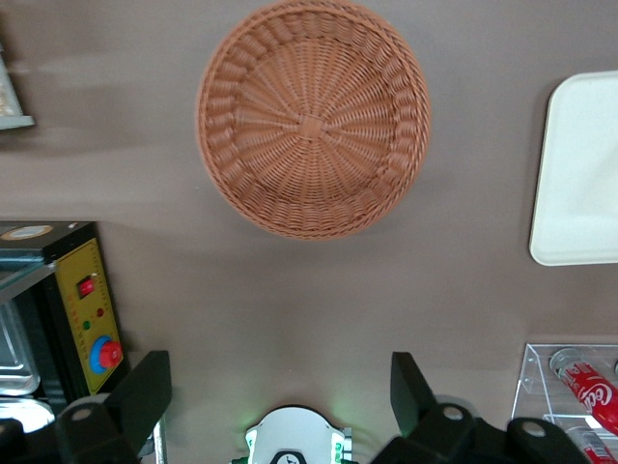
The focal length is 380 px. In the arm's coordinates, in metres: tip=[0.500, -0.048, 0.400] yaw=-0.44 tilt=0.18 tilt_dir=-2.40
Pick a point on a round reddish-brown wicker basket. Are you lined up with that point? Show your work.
Round reddish-brown wicker basket: at (315, 117)
Where the gripper would land: (320, 183)
Gap right in the image ≈ -0.007 m
Gap up in the image ≈ 0.090 m
Image right, in the arm's axes = (cos(yaw), sin(yaw)) = (cos(-0.44), sin(-0.44)) = (0.905, -0.426)
Image up, in the arm's axes = (-sin(yaw), cos(yaw)) = (0.426, 0.905)
Move = gap right × image right + gap up × image up = -0.007 × (0.905, -0.426) + 0.090 × (0.426, 0.905) = (0.032, 0.084) m
Target = tip + move = (0.500, -0.048) + (0.032, 0.084) = (0.532, 0.036) m
Length of the move = √(0.032² + 0.084²) = 0.090 m
Lined up (within 0.02 m)? 0.090 ≥ 0.02, so no
